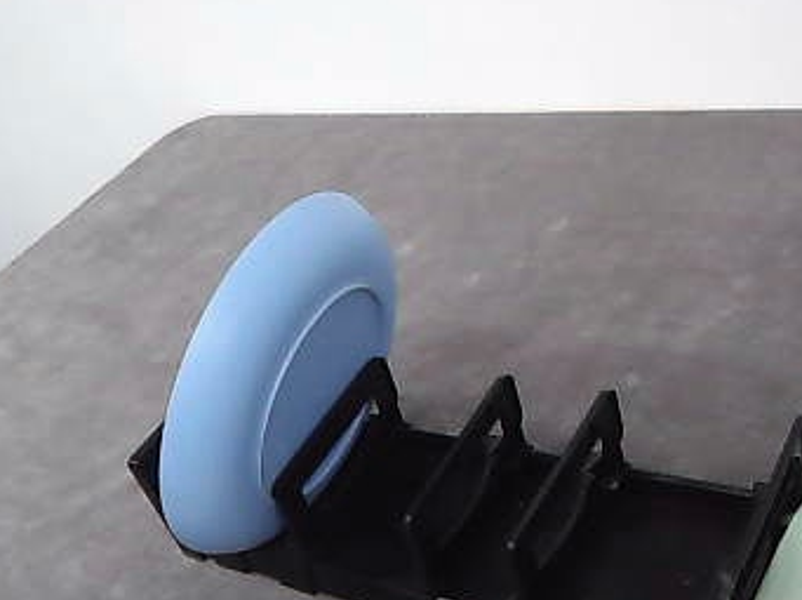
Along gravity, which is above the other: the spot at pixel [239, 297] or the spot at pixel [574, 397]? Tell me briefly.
The spot at pixel [239, 297] is higher.
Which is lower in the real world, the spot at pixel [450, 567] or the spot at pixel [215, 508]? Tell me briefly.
It's the spot at pixel [450, 567].
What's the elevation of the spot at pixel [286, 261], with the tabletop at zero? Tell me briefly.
Its height is 17.7 cm.
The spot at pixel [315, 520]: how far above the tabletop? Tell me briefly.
It's 3.1 cm up.
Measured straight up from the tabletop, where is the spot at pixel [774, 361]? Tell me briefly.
It's 0.0 cm up.
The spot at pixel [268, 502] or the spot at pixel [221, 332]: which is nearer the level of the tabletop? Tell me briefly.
The spot at pixel [268, 502] is lower.
